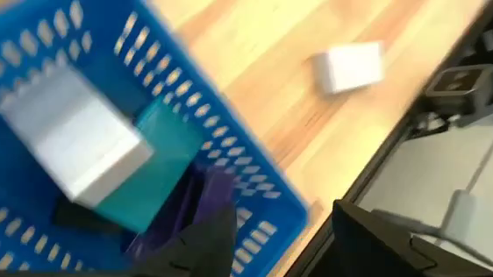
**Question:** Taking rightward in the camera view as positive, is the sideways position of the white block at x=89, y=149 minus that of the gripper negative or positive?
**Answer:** Negative

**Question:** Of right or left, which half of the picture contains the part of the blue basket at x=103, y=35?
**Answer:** Left

